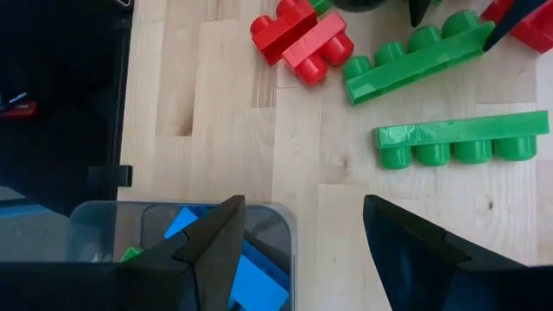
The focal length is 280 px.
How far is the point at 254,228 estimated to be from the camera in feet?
0.951

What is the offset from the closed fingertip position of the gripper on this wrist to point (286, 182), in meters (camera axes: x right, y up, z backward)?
(-0.003, -0.007, -0.177)

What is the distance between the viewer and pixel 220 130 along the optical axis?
1.001 feet

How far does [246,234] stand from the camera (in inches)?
11.46

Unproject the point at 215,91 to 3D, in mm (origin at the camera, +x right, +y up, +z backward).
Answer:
(-70, 73, -310)

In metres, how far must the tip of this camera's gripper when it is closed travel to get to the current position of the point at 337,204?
0.173

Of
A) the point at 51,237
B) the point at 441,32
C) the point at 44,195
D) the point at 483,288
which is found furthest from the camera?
the point at 51,237

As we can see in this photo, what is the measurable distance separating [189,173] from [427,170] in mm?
241

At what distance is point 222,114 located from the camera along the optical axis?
0.306 metres

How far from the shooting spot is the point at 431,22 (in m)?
0.267

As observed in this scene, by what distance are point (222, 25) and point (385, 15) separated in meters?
0.173

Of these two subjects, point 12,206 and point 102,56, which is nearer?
point 102,56

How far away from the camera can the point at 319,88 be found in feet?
0.937

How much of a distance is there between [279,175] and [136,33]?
0.246 meters

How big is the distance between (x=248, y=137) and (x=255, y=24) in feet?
0.372

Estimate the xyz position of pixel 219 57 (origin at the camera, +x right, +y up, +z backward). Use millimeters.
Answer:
(-65, 111, -311)

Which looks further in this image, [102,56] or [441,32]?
[102,56]

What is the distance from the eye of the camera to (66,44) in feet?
1.960

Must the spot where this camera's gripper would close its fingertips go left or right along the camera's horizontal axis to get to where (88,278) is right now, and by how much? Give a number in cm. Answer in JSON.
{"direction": "left", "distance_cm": 3.5}

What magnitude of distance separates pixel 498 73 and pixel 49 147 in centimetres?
76.6

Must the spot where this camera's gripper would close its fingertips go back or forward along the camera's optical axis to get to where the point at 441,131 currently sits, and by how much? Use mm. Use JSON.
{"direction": "forward", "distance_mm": 121}

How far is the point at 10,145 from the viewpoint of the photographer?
59.1 cm

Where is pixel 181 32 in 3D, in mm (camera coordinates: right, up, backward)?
(-113, 146, -324)

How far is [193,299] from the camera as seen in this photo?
0.059 metres

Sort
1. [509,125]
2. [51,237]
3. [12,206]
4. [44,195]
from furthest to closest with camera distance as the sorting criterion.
[51,237], [12,206], [44,195], [509,125]

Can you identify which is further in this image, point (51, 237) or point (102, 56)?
point (51, 237)

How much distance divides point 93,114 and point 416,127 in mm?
698
